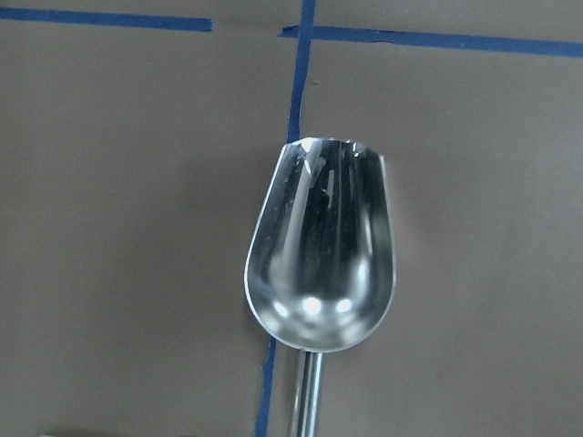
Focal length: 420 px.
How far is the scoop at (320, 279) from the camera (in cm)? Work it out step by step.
Physical size ≈ 18.1 cm
Opposite edges: (320, 138), (320, 381)
Size in pixels = 381 − 138 = 243 px
Distance = focal length × physical size ÷ size in pixels = 420 × 18.1 ÷ 243 = 31.3 cm
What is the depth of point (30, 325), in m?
0.344
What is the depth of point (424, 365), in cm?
31.2
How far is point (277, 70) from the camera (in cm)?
31.8
